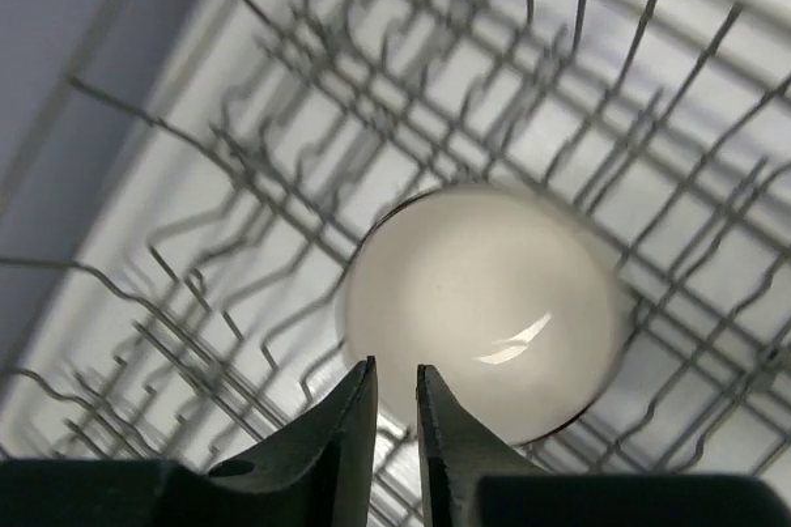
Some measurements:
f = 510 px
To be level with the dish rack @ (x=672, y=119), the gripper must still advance 15.7 centimeters.
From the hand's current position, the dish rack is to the right.
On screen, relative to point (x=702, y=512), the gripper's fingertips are higher.
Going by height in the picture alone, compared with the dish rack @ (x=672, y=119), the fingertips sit lower.
